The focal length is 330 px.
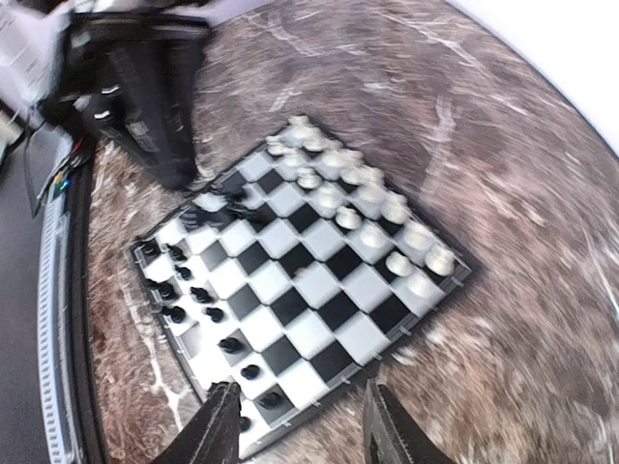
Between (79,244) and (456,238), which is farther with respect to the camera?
(79,244)

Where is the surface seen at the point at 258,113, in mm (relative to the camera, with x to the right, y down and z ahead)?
(-58, -166, 441)

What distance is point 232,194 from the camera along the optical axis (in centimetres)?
36.1

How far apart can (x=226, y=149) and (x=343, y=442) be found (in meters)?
0.37

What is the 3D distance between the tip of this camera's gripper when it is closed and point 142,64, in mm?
158

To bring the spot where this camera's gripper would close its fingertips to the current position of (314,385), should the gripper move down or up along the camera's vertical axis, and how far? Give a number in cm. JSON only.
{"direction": "down", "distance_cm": 7.7}

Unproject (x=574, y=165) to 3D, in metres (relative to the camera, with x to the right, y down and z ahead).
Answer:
(0.323, -0.079, 0.294)

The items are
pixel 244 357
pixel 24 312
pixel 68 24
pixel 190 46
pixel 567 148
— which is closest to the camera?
pixel 68 24

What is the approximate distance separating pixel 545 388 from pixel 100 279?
52.3 cm

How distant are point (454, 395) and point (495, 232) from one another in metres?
0.16

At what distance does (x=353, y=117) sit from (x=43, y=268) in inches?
20.79

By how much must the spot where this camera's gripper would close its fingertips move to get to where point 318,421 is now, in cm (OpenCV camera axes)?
(1.6, 11.5, 16.7)

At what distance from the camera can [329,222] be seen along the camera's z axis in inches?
12.68

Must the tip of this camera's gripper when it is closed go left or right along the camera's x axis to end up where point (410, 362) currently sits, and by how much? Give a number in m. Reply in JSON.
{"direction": "right", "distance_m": 0.096}

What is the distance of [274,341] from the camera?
28.5 cm

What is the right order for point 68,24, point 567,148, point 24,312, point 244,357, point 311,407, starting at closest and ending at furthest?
1. point 68,24
2. point 311,407
3. point 244,357
4. point 567,148
5. point 24,312

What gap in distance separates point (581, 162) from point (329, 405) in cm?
39.0

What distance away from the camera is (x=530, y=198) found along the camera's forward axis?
0.968 ft

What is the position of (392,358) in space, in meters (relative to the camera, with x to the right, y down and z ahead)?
(0.080, 0.110, 0.270)

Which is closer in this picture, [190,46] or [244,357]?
[190,46]

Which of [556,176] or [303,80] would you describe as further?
[303,80]

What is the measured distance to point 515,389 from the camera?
0.23 meters

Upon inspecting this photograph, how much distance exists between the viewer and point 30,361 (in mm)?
358

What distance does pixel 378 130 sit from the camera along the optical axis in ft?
1.24

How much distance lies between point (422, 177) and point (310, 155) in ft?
0.41

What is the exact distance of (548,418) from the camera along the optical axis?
0.674 feet

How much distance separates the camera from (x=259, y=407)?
10.30 inches
